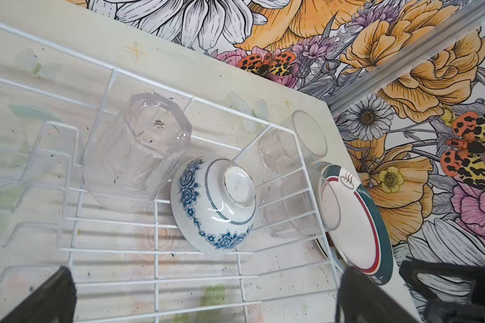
80 mm forward along the gripper axis — would that still leave it short of the blue-and-white floral bowl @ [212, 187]? Answer yes or no.
Answer:
yes
Give the lateral move that would center the gripper on the blue-and-white floral bowl. [mm]
Answer:
My estimate is 6 mm to the right.
